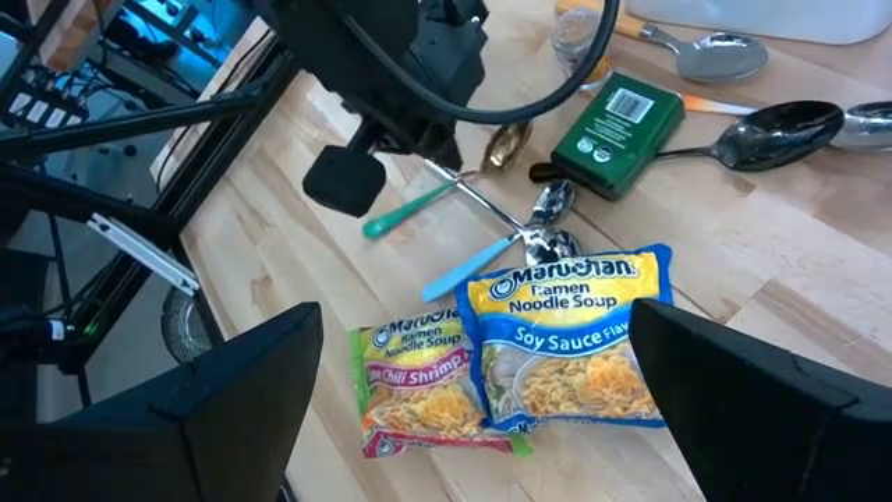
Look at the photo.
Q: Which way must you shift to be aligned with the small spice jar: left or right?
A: right
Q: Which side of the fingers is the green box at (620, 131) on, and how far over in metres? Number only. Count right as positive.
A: 0.116
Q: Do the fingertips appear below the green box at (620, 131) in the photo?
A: yes
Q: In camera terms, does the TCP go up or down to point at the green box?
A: up
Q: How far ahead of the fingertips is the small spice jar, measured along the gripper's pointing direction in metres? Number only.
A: 0.280
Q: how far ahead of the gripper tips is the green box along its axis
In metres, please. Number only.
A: 0.239
